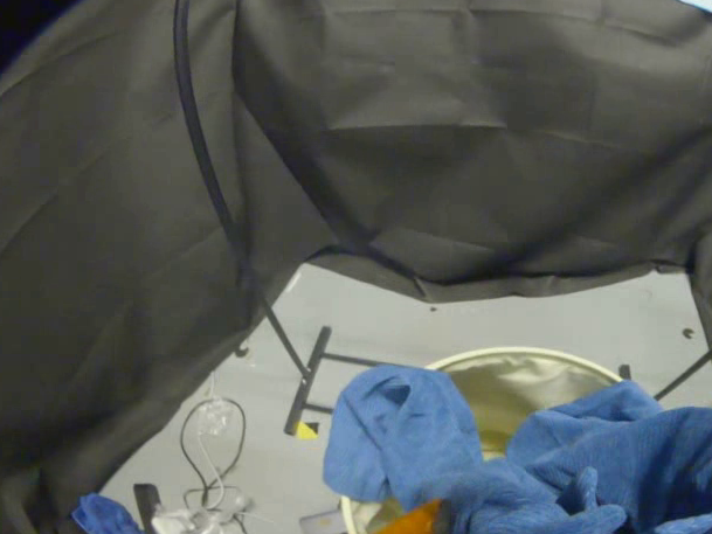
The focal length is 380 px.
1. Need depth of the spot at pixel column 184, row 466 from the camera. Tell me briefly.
The spot at pixel column 184, row 466 appears at a camera distance of 80.0 cm.
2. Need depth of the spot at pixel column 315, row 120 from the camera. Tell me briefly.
The spot at pixel column 315, row 120 appears at a camera distance of 77.2 cm.
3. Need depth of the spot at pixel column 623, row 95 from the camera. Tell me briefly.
The spot at pixel column 623, row 95 appears at a camera distance of 49.5 cm.
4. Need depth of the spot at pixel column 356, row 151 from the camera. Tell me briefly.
The spot at pixel column 356, row 151 appears at a camera distance of 80.4 cm.
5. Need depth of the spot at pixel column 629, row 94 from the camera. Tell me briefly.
The spot at pixel column 629, row 94 appears at a camera distance of 48.7 cm.
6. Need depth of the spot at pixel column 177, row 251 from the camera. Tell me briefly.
The spot at pixel column 177, row 251 appears at a camera distance of 84.4 cm.
